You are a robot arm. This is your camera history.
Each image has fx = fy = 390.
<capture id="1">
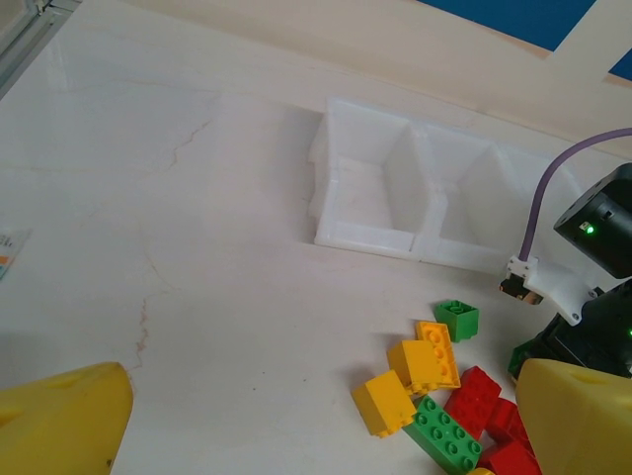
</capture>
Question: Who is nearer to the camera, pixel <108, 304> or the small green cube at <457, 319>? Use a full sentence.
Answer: Looking at pixel <108, 304> and the small green cube at <457, 319>, the camera sits closer to pixel <108, 304>.

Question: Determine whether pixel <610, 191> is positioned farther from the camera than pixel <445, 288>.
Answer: No

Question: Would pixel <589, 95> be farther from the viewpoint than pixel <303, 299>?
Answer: Yes

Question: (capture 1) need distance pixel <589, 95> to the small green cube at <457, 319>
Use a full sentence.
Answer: The actual distance between pixel <589, 95> and the small green cube at <457, 319> is close to 25.0 inches.

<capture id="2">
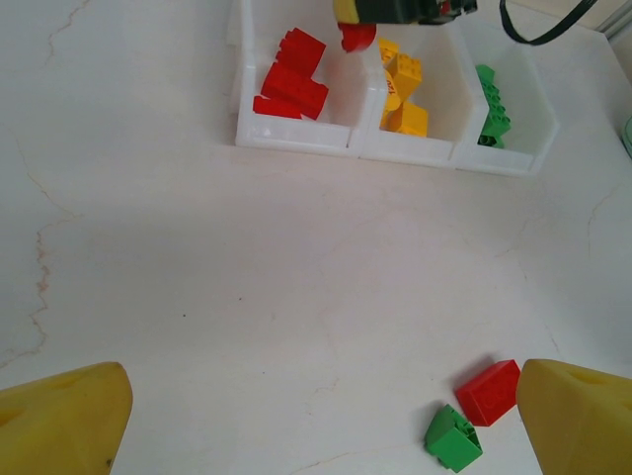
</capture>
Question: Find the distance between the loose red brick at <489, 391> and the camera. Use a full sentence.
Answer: Seen from the camera, the loose red brick at <489, 391> lies at a depth of 13.1 inches.

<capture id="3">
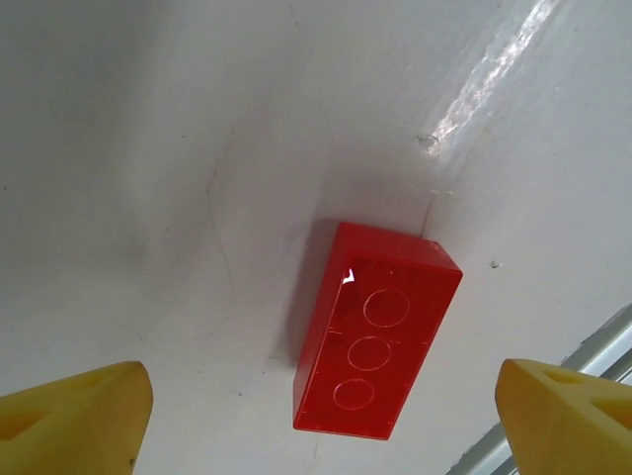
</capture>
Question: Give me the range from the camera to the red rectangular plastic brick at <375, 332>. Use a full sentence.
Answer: The red rectangular plastic brick at <375, 332> sits 4.3 inches from the camera.

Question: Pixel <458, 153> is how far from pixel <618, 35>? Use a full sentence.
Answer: The actual distance between pixel <618, 35> and pixel <458, 153> is close to 2.0 inches.

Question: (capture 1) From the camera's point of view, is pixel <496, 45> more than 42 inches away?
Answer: No

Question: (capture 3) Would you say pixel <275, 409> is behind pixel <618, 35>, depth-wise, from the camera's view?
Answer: Yes

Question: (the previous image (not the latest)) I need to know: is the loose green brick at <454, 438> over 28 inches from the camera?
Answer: No

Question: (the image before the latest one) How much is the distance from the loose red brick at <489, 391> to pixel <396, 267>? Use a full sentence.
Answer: The 3D distance between the loose red brick at <489, 391> and pixel <396, 267> comes to 5.3 inches.

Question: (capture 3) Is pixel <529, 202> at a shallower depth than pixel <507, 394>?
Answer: No

